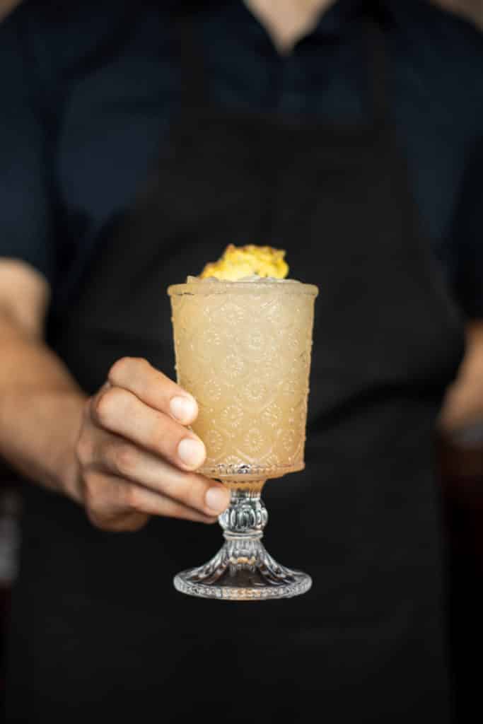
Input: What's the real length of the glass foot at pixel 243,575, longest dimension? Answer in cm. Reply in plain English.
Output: The length of the glass foot at pixel 243,575 is about 7.1 centimeters.
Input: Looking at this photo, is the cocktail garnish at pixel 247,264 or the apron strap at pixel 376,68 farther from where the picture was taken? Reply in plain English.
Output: Of the two, the cocktail garnish at pixel 247,264 and the apron strap at pixel 376,68, the farther is the apron strap.
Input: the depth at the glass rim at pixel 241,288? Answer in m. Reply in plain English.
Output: The glass rim at pixel 241,288 appears at a camera distance of 0.762 meters.
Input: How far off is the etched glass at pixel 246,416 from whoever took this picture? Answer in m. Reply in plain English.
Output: In camera coordinates, the etched glass at pixel 246,416 has a depth of 0.772 meters.
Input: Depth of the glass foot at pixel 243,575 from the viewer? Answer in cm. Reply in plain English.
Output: From the viewpoint of this photo, the glass foot at pixel 243,575 is 77.7 centimeters away.
